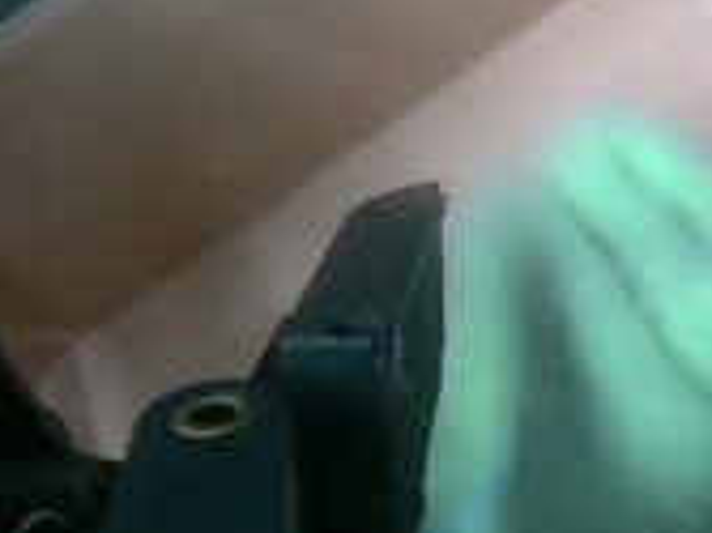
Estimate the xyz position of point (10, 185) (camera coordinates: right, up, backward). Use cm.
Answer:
(-6.4, 1.6, -18.9)

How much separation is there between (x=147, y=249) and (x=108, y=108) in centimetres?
4.1

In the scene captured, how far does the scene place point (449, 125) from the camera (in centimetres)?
20.7

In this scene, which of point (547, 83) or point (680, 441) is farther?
point (547, 83)

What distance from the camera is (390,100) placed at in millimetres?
207

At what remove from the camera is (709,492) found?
85mm

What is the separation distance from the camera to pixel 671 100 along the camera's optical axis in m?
0.185

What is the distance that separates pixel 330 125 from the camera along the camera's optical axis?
20.6cm

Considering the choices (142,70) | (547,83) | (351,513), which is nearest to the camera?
(351,513)

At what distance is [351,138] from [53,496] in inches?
5.63

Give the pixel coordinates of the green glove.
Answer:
(624,211)

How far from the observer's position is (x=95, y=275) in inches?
8.50

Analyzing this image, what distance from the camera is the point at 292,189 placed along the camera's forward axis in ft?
0.713

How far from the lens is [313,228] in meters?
0.214

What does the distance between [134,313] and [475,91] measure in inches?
3.71

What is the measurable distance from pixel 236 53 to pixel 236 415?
0.406 ft

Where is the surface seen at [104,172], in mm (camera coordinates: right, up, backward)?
(-48, 19, -194)

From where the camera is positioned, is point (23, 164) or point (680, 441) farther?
point (23, 164)
